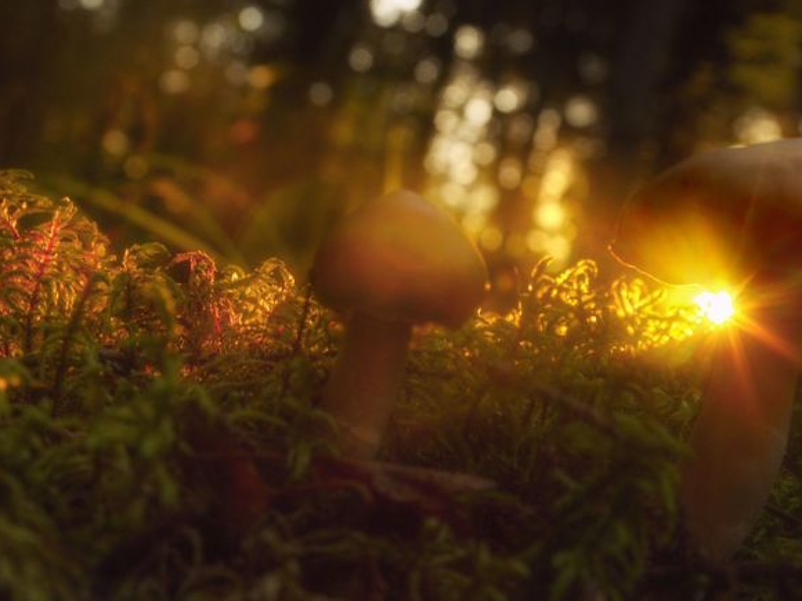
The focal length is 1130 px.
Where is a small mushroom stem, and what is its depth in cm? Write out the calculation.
Pixel: (740, 433)
Edge pixels: (707, 557), (773, 317)
Size in pixels = √((773 − 707)² + (557 − 317)²) = 249 px
Real size ≈ 4.8 cm
Depth = focal length × real size ÷ size in pixels = 1130 × 4.8 ÷ 249 = 21.8 cm
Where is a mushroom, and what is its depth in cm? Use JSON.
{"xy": [777, 283], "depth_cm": 20.9}
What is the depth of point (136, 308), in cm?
25.0
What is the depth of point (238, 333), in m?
0.243
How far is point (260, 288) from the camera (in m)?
0.250
